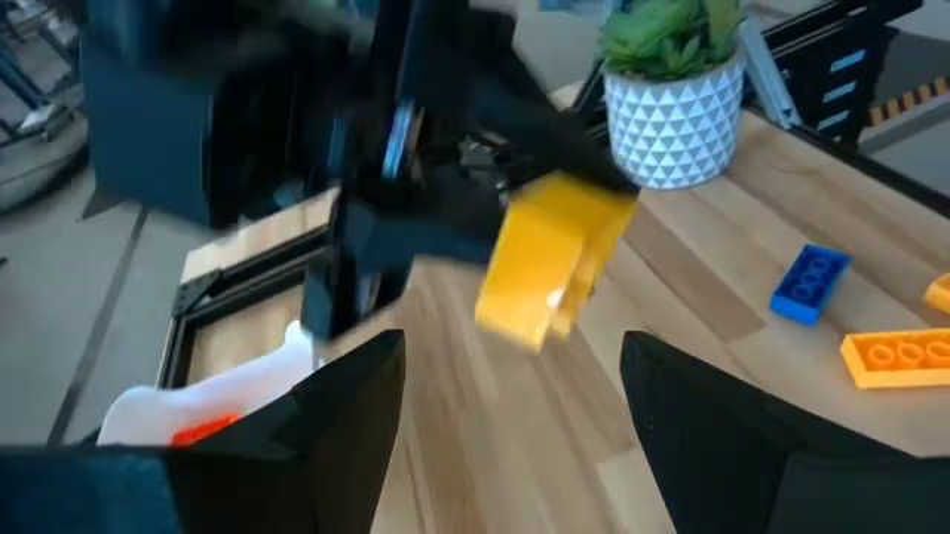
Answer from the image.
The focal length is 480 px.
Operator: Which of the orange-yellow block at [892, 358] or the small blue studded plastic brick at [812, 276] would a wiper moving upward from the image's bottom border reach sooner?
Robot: the orange-yellow block
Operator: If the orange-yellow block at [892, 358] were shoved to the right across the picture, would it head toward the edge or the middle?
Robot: the edge
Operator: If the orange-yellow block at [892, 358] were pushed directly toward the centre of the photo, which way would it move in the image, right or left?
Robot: left
